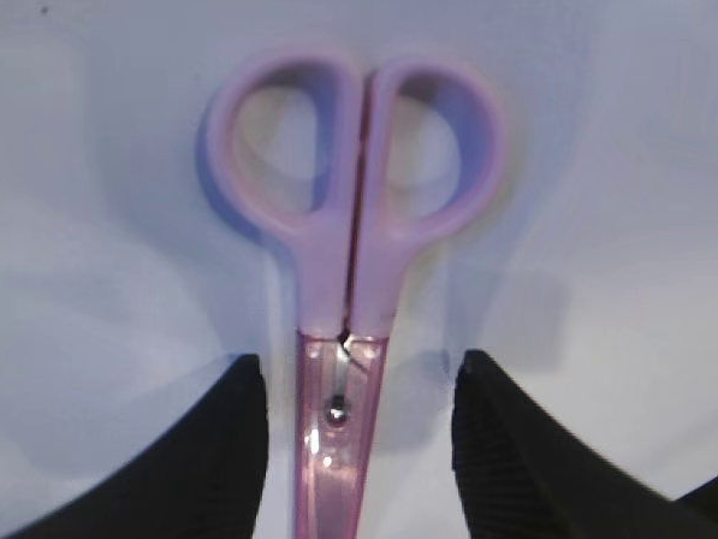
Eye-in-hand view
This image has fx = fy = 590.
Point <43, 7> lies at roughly 0.096 metres from the camera.
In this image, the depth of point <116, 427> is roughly 0.129 metres.
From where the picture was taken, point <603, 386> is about 0.135 metres away.
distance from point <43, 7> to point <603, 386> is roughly 0.133 metres
